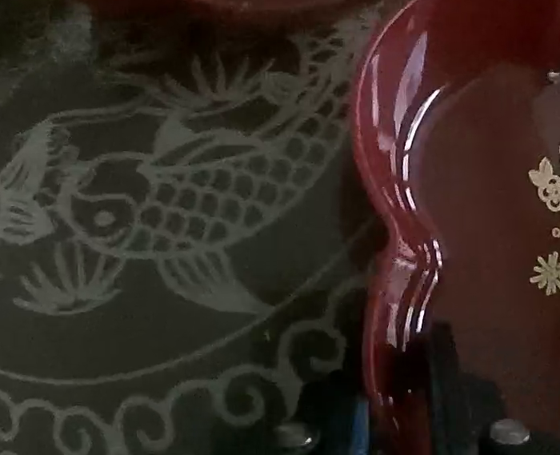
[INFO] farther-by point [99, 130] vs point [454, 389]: 70 millimetres
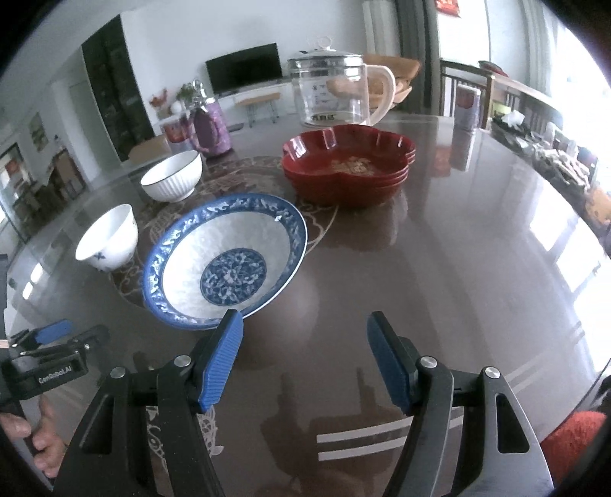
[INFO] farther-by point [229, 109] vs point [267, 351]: 2177 millimetres
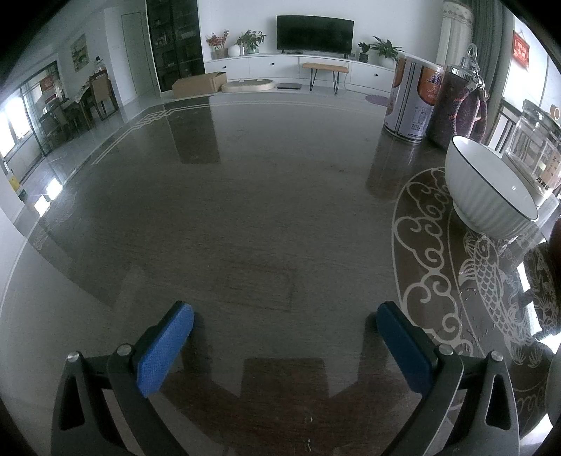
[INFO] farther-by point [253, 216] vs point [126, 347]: 94 millimetres
